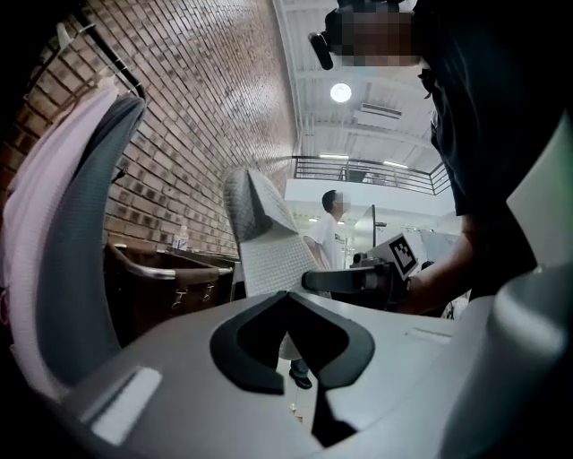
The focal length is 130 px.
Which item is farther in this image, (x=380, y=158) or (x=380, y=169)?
(x=380, y=158)

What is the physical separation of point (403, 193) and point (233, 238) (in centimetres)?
399.6

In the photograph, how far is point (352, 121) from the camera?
3634 mm

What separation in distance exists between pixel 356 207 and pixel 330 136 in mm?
3019

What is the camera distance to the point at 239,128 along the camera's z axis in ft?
3.557

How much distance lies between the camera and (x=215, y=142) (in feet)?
2.736

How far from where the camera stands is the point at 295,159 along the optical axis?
3.643 metres

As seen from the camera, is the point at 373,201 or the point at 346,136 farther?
the point at 346,136

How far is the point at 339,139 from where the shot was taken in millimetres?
4182

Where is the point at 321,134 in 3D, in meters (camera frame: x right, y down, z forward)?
(1.255, -3.363, 4.153)

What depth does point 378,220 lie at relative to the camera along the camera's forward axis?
3.360m

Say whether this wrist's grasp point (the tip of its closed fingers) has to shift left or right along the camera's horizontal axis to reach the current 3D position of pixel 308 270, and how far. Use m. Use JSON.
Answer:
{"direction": "right", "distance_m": 0.023}

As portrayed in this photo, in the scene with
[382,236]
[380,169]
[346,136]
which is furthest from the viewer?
[346,136]

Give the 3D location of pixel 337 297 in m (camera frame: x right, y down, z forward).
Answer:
(0.078, 0.106, 0.188)

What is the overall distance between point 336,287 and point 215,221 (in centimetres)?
103.9

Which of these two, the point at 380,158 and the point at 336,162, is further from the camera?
the point at 380,158

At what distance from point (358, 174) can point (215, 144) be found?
3626 mm

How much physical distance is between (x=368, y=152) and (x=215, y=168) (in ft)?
18.279

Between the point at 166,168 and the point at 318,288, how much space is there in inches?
33.26

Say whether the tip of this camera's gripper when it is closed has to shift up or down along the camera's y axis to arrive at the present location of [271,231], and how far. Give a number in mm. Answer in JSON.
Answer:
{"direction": "up", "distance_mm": 49}

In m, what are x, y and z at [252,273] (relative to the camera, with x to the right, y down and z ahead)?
(-0.038, 0.051, 0.146)

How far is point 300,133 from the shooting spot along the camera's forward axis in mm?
4073

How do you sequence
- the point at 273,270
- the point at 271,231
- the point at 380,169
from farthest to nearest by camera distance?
the point at 380,169, the point at 271,231, the point at 273,270

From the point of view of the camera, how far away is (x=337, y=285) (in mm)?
161

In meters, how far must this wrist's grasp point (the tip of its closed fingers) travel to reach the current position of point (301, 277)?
0.067

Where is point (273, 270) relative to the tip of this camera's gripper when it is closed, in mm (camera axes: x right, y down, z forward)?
(-24, -2, 51)

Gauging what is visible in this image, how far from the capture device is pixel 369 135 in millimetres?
3833
